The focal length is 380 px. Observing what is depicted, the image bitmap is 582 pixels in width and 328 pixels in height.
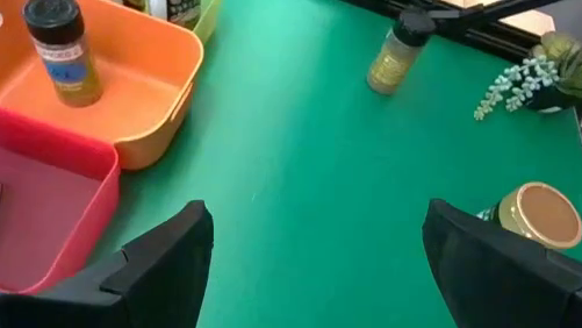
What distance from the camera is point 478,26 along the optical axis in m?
0.570

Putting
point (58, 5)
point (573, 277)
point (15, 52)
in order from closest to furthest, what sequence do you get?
point (573, 277), point (58, 5), point (15, 52)

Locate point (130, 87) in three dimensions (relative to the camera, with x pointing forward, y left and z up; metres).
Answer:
(0.414, 0.180, 0.085)

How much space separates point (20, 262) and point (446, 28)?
619 millimetres

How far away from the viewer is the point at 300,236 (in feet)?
1.231

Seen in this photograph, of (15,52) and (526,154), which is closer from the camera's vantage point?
(15,52)

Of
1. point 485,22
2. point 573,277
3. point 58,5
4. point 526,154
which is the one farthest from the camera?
point 485,22

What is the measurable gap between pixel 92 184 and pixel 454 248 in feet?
1.136

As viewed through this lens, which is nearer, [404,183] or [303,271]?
[303,271]

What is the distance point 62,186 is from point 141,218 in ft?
0.258

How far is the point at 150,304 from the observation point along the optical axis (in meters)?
0.066

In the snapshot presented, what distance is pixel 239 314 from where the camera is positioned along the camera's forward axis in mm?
327

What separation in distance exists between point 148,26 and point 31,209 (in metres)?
0.206

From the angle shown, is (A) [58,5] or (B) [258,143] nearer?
(A) [58,5]

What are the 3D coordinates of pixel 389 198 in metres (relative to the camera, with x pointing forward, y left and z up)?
(0.421, -0.109, -0.038)

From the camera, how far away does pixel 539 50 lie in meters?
0.520

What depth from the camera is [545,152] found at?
51.2cm

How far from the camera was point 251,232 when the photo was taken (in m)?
0.367

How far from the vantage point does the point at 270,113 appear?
17.52 inches

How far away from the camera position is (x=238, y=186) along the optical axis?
388 millimetres

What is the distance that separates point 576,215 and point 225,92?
1.199ft

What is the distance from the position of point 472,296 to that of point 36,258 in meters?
0.342

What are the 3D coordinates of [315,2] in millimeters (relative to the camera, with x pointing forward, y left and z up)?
(572, -37, 248)
